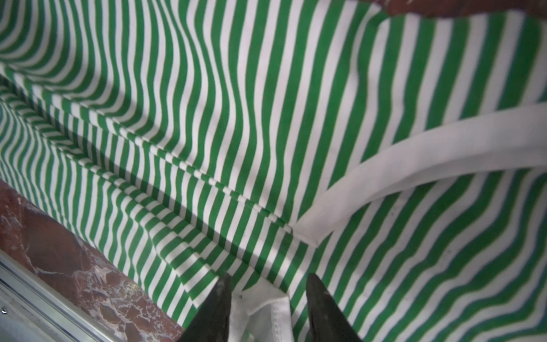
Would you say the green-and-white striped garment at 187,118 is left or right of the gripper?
Looks like left.
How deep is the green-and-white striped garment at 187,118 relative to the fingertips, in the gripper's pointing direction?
Estimated 5.0 centimeters.
